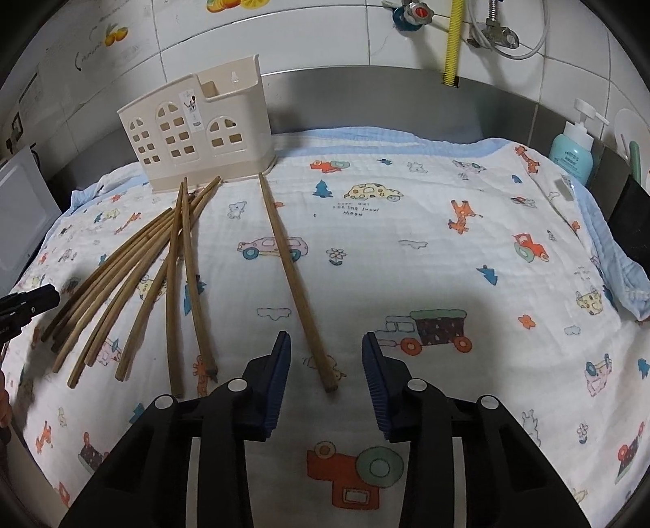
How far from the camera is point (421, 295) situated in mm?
148

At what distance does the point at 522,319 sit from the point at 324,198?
0.19m

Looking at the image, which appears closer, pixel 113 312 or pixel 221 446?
pixel 221 446

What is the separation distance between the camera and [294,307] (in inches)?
5.96

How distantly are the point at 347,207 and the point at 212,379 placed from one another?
169mm

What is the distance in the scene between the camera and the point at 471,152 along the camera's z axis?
0.28 metres

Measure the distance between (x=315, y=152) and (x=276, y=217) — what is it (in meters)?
0.15

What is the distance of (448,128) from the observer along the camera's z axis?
312mm

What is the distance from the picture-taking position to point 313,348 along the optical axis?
0.13 m

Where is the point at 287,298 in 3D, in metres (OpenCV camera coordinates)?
(-0.023, 0.014, 0.156)

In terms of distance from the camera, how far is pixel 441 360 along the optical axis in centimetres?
12.0

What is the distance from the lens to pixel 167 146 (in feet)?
0.75

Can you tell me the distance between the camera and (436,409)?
6.3 centimetres

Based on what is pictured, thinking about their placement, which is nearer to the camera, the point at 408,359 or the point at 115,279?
the point at 408,359

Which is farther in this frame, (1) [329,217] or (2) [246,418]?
(1) [329,217]

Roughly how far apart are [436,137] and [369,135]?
114 millimetres

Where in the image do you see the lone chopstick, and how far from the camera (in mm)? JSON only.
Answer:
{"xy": [295, 280], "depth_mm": 161}

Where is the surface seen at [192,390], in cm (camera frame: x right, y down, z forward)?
(-7.6, 6.6, 11.9)

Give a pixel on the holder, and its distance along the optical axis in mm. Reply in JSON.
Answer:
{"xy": [195, 130], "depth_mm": 215}
